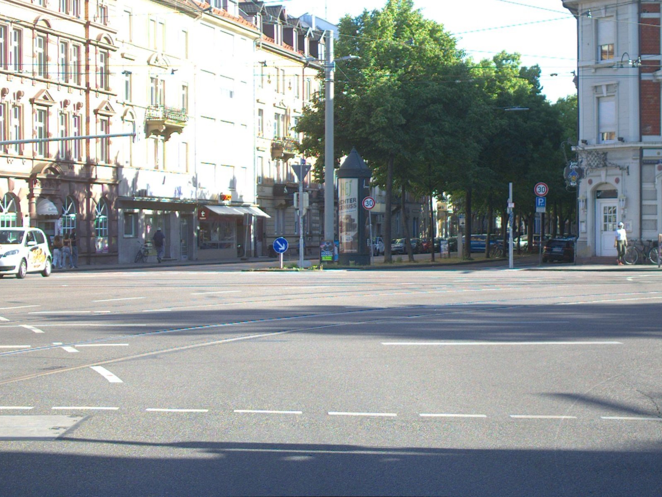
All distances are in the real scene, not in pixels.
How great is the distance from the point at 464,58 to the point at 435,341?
5348 centimetres

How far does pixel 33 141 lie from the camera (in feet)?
190

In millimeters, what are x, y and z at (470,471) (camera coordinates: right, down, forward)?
(848, 1346, 8617)

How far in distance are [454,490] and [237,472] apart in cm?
131

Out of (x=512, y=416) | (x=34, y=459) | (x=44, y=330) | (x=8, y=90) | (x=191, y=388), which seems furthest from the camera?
(x=8, y=90)

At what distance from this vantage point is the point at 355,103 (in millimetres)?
68613

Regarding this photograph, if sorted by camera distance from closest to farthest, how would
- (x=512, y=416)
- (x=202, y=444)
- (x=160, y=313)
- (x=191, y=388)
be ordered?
(x=202, y=444), (x=512, y=416), (x=191, y=388), (x=160, y=313)

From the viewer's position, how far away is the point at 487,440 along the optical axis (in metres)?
9.94

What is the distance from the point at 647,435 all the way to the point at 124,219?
67.4m

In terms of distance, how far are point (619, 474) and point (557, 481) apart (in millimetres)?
493

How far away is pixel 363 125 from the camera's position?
68160 mm

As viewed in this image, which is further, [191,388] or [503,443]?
[191,388]

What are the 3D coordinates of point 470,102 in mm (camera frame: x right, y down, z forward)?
(6809, -7060, 69253)

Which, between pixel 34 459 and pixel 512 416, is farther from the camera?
pixel 512 416

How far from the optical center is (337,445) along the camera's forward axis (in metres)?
9.54

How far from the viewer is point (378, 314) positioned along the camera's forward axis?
2196 cm

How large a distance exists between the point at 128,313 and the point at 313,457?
13748 millimetres

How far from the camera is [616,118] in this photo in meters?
59.1

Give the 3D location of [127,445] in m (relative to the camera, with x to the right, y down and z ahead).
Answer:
(-1.33, 1.28, 9.28)

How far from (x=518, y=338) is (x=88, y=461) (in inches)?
395

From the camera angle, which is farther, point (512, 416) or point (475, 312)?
point (475, 312)

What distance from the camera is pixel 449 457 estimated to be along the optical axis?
9.02 meters

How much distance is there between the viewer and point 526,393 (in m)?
12.4
